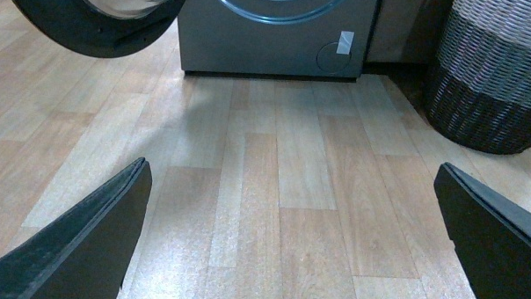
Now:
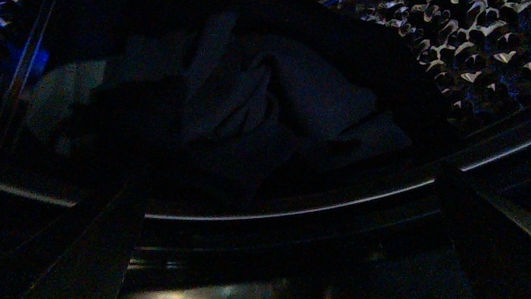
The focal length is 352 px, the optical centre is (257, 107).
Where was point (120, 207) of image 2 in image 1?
on the gripper
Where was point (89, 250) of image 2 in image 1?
on the gripper
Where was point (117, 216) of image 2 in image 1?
on the gripper
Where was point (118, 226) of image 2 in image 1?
on the gripper
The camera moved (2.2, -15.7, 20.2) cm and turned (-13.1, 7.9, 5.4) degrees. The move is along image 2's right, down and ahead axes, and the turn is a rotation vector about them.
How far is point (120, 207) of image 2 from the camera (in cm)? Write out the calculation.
Same point in image 1: it moves with the camera, so can't triangulate
Estimated depth ≈ 8.2 cm
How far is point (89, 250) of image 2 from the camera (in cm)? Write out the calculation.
Same point in image 1: it moves with the camera, so can't triangulate
Estimated depth ≈ 7.1 cm
